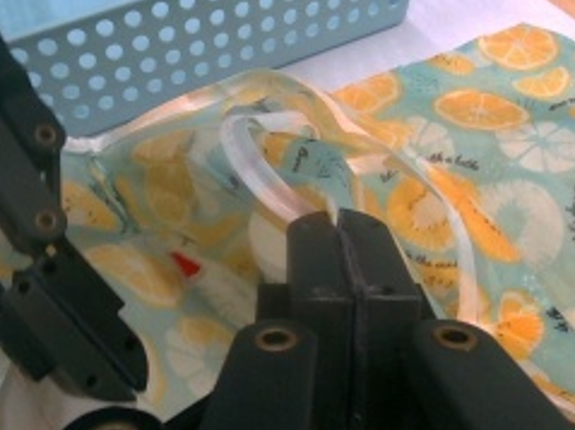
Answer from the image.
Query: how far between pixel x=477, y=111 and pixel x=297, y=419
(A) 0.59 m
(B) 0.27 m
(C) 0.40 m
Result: B
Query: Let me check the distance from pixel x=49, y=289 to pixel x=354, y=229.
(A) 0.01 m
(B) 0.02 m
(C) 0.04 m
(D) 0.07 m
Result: D
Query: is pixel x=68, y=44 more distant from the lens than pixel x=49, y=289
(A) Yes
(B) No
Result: A
